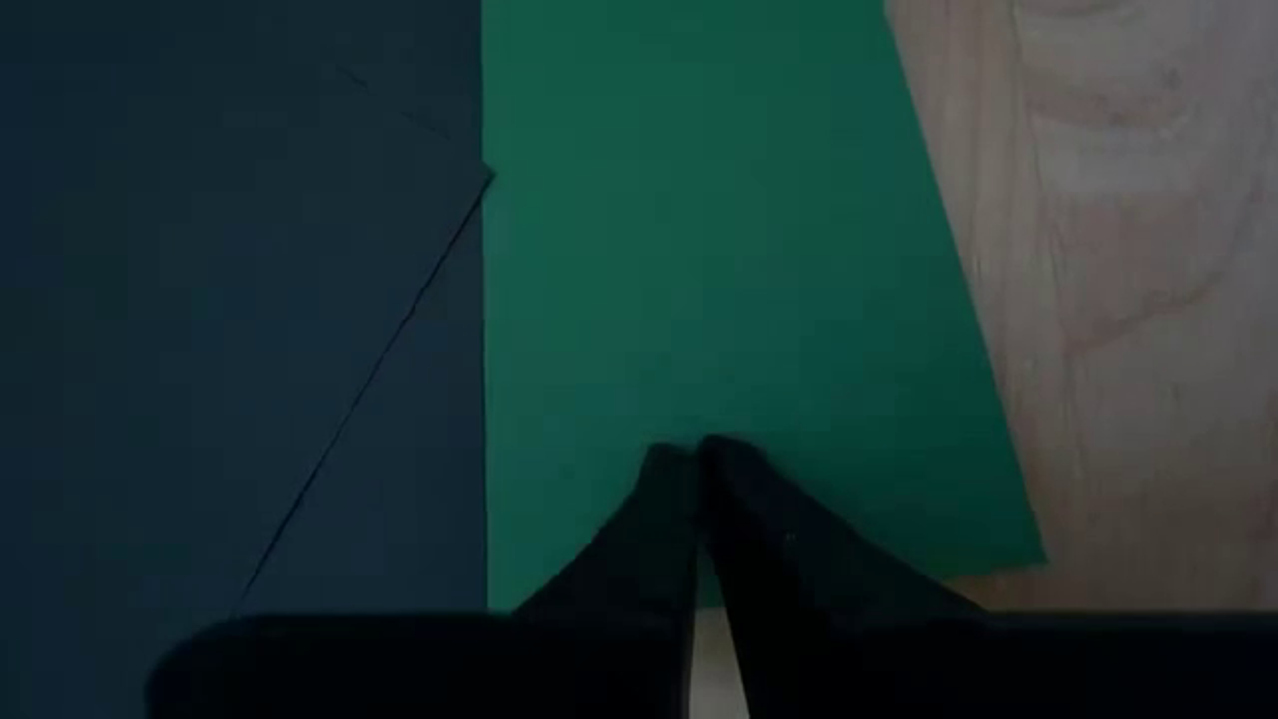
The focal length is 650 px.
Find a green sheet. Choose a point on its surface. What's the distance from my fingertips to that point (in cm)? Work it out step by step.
Where the fingertips would meet: at (702, 472), depth: about 10.9 cm
Green sheet: at (725, 296), depth: about 11.1 cm
Ahead = object depth - fingertip depth = 11.1 - 10.9 = 0.2 cm
Right of the fingertips: about 0.4 cm
Down from the fingertips: about -3.0 cm
Straight-line distance = sqrt(ahead^2 + right^2 + down^2) = sqrt(0.2^2 + 0.4^2 + (-3.0)^2) = 3.0 cm
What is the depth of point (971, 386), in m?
0.106
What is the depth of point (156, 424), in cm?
13.1
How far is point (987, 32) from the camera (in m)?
0.112
